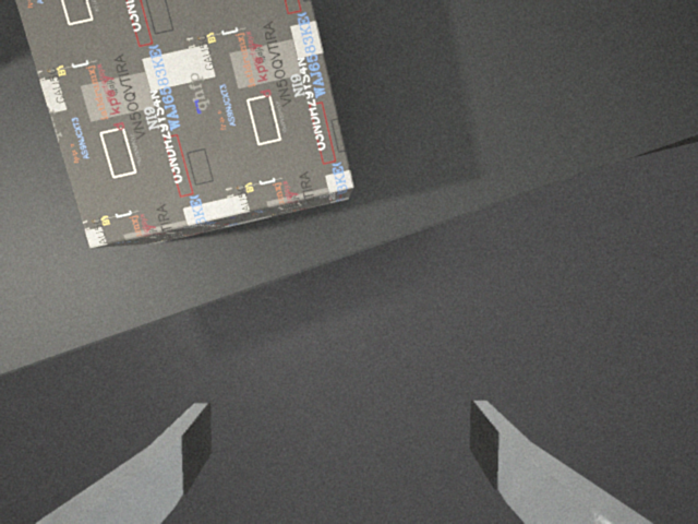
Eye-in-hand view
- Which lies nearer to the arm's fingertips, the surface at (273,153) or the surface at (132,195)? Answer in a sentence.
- The fingertips lie closer to one of the surface at (273,153) and the surface at (132,195): the surface at (273,153).
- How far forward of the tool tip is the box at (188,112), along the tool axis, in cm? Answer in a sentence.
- The fingertips would draw even with the box after a forward move of 7.1 centimetres.
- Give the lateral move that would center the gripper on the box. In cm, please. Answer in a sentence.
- Laterally, the box lies away from the gripper tips by 7.9 centimetres to the left.
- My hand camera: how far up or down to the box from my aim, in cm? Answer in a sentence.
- Measured in the wrist cam image, the box's vertical distance from the end effector's aim line is 13.0 centimetres up.
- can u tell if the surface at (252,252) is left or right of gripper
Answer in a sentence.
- To reach the surface at (252,252), the hand has to go left.
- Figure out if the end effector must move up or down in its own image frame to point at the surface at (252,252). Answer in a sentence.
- To face the surface at (252,252) head-on, the arm should shift in its camera frame up.
